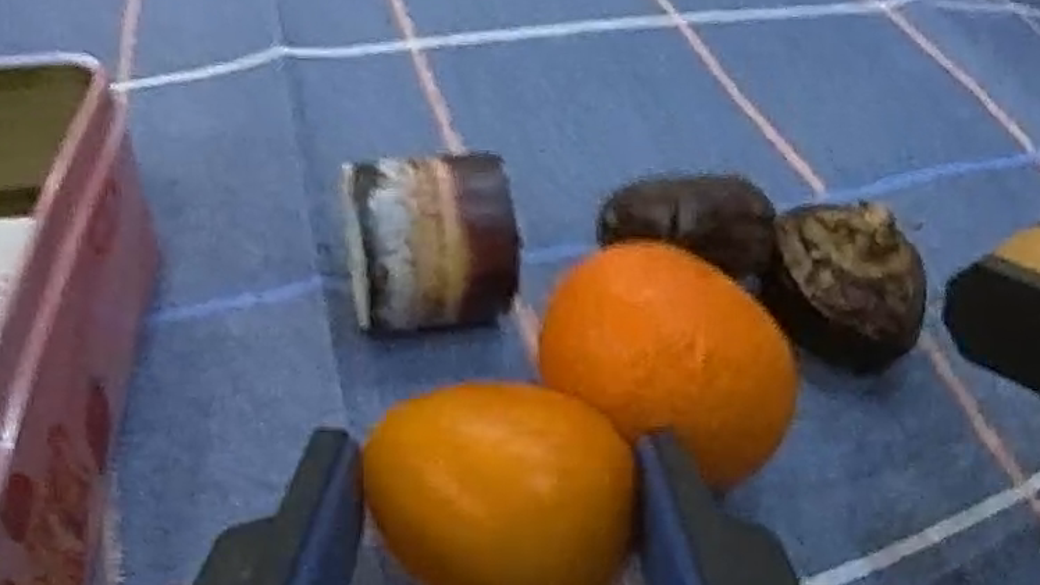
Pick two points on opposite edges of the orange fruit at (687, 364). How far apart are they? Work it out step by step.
True span ≈ 4.4 cm
Edges: (561, 281), (786, 430)
Apparent span = √((786 − 561)² + (430 − 281)²) = 270 px
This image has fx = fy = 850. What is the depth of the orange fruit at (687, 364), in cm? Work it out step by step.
Distance = focal length × true span ÷ apparent span = 850 × 4.4 ÷ 270 = 13.9 cm
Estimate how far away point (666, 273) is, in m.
0.134
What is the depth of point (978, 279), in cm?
12.2
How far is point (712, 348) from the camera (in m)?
0.125
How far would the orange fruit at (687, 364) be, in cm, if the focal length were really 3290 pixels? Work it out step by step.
Distance = focal length × true span ÷ apparent span = 3290 × 4.4 ÷ 270 = 53.6 cm
